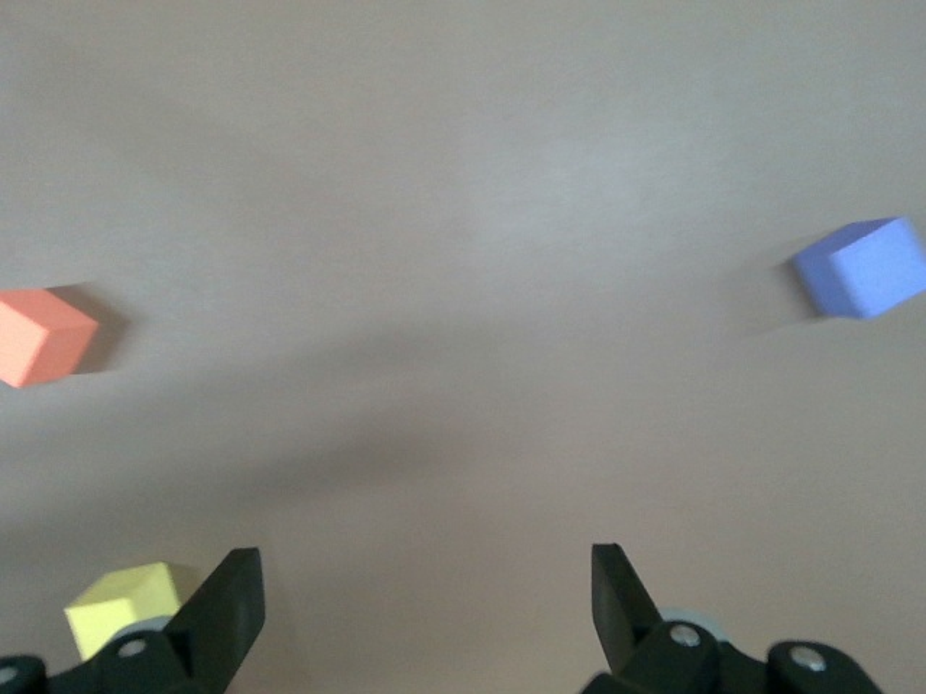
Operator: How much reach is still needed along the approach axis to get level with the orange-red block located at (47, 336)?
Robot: About 30.0 cm.
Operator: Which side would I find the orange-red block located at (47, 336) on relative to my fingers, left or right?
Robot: Hmm, left.
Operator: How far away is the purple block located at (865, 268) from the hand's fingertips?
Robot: My estimate: 44.1 cm.
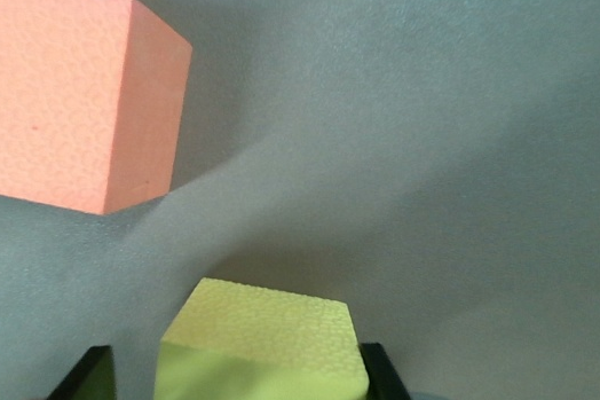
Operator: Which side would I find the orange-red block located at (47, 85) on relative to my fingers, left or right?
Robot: Hmm, left.
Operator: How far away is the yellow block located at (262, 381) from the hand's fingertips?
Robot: My estimate: 4.3 cm.
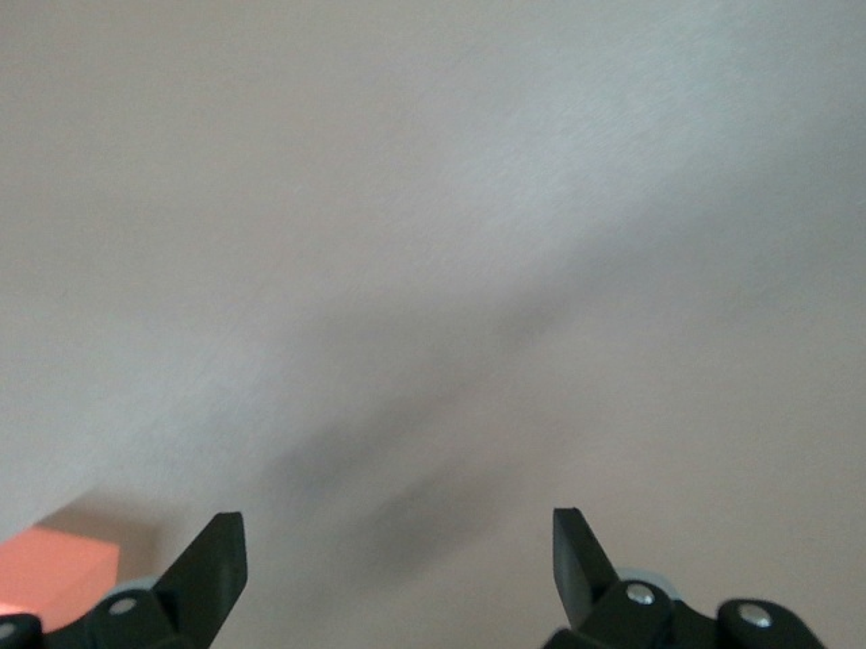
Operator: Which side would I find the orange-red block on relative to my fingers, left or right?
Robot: Hmm, left.
